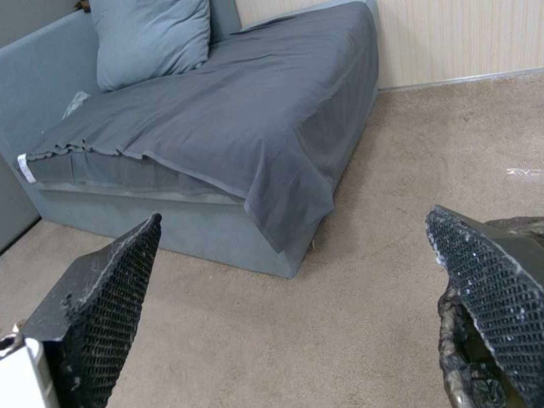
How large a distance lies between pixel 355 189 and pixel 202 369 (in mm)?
506

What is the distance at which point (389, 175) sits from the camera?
2.848ft

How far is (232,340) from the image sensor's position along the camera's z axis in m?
0.68

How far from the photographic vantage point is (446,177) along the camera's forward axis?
0.80 metres

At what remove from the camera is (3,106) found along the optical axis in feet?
3.96

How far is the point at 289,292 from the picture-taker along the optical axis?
0.72m

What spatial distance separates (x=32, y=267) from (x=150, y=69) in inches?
25.63

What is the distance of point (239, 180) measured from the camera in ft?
2.03

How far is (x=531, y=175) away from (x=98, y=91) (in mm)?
1525

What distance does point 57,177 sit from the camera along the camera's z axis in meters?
1.02

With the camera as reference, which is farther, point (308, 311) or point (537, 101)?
point (537, 101)

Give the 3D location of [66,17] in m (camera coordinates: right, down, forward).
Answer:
(-0.898, -0.608, 1.389)

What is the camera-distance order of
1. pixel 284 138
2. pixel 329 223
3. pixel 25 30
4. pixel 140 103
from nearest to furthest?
pixel 284 138, pixel 329 223, pixel 140 103, pixel 25 30

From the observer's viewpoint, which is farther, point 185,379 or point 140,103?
point 140,103

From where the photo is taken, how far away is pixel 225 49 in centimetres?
110.6

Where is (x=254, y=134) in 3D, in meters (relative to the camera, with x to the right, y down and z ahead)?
(-0.034, -0.097, 0.607)

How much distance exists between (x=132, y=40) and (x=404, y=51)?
958 mm

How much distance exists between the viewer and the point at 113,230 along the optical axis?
3.456 ft

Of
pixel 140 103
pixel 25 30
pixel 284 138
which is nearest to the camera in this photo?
pixel 284 138

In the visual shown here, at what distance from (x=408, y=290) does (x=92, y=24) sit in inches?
59.87

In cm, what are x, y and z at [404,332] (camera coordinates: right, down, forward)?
(23.2, 16.9, 58.1)

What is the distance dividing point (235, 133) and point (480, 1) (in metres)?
0.81

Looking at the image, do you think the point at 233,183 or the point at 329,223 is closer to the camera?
the point at 233,183
